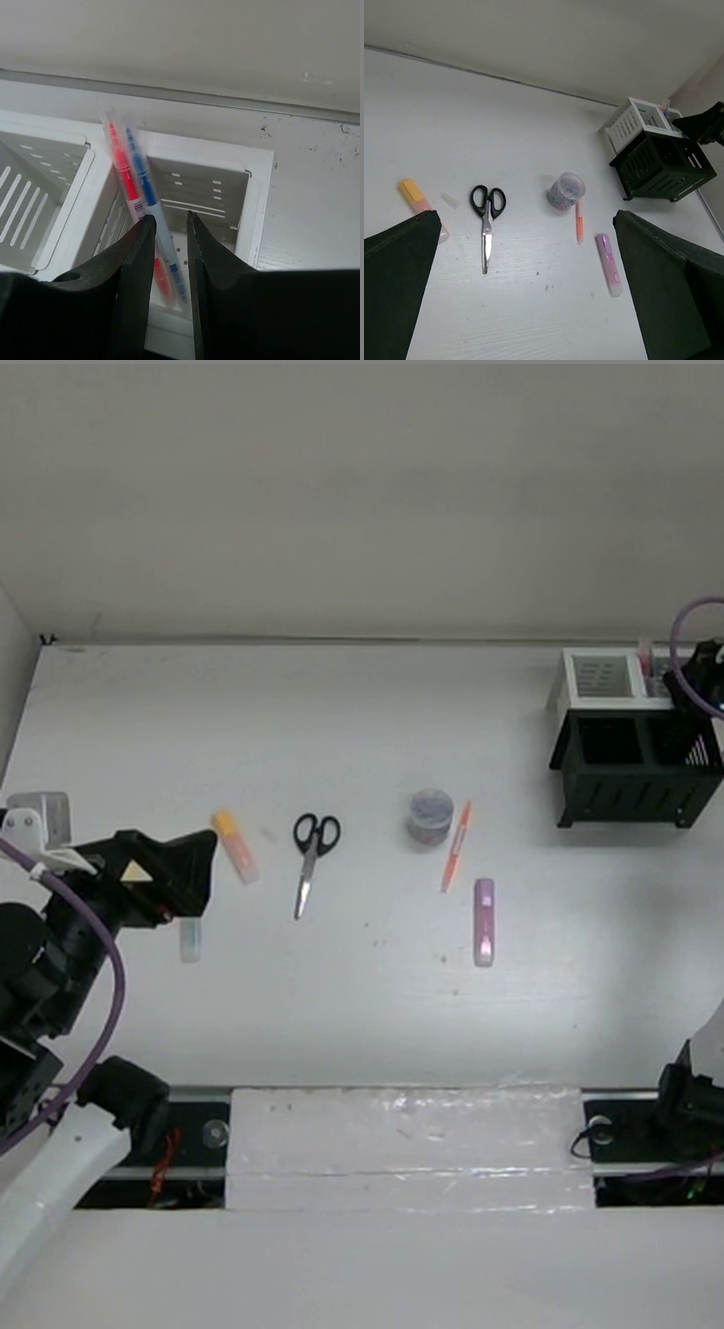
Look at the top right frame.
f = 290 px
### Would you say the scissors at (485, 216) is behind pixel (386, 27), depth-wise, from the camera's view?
No.

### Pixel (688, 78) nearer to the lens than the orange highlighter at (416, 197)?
No.

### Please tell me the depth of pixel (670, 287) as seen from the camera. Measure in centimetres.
9.0 cm.

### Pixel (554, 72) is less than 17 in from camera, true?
No.

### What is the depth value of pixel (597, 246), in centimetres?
57.8 cm.

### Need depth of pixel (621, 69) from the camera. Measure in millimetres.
834 mm.

